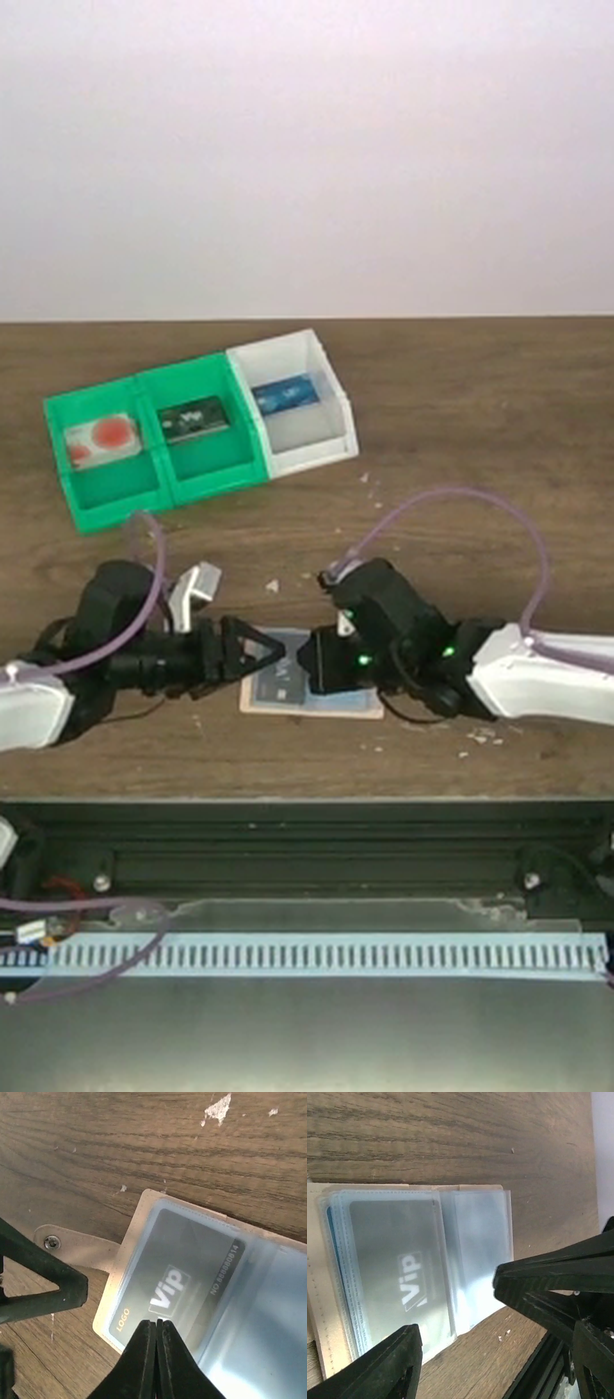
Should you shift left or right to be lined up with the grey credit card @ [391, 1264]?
left

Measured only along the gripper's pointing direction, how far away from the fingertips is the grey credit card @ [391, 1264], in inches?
1.6 inches

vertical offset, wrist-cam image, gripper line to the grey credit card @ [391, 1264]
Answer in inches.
up by 0.4 inches

